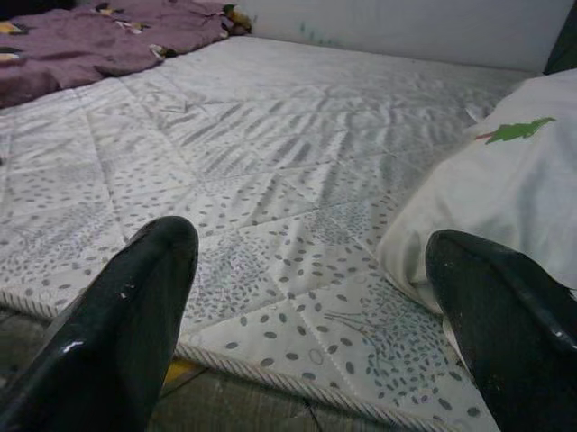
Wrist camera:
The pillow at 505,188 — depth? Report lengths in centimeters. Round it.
23 centimetres

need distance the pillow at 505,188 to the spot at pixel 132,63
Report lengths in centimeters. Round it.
87 centimetres

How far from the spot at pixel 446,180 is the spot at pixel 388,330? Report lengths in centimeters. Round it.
12 centimetres

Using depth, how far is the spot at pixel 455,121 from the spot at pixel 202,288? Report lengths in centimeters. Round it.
65 centimetres

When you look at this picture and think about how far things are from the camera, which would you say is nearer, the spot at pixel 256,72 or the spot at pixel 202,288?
the spot at pixel 202,288

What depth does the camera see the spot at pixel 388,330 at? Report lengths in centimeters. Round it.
27 centimetres

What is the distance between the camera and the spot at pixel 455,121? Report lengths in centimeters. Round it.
74 centimetres

